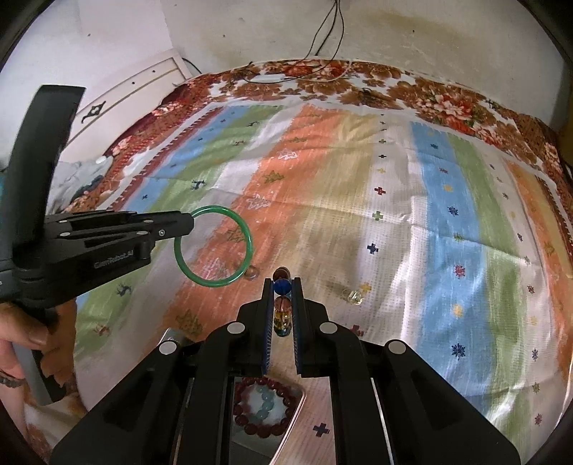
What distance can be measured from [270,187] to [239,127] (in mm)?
281

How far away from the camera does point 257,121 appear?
0.544 meters

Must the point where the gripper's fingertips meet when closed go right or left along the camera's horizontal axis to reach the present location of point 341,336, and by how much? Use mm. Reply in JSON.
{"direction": "right", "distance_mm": 19}

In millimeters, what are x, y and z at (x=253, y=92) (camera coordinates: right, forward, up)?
(-123, 715, 550)

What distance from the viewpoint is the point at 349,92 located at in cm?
61.4

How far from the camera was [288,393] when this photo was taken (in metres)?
0.180

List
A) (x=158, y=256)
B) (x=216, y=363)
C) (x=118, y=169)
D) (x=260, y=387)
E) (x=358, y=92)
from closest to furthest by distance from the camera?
(x=216, y=363), (x=260, y=387), (x=158, y=256), (x=118, y=169), (x=358, y=92)

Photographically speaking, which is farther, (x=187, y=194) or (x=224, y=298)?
(x=187, y=194)

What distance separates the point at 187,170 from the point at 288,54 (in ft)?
2.575

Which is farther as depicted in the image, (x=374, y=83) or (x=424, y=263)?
(x=374, y=83)

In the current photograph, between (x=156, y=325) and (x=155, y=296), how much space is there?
4.4 cm

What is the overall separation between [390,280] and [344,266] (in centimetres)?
6.3

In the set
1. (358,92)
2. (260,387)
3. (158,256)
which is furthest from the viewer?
(358,92)

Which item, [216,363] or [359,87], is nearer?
[216,363]

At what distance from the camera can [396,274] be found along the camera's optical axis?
252 millimetres

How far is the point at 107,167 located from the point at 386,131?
842 mm

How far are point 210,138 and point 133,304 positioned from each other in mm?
451

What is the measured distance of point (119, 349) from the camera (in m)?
0.213

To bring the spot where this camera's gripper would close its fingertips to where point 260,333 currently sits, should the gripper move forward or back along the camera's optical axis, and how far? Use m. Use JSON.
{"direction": "back", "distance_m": 0.054}

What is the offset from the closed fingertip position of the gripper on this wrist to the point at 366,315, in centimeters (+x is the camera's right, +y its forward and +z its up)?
(9.2, 10.1, -5.7)

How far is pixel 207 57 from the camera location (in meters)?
0.849

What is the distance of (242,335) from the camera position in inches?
2.82

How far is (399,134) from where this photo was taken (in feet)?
1.460

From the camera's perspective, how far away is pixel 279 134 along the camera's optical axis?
1.597 feet

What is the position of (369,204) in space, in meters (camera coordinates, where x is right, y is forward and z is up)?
(0.130, 0.323, 0.047)

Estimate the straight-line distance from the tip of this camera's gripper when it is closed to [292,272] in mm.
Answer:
147

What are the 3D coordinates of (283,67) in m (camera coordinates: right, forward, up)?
(-0.008, 0.771, 0.742)
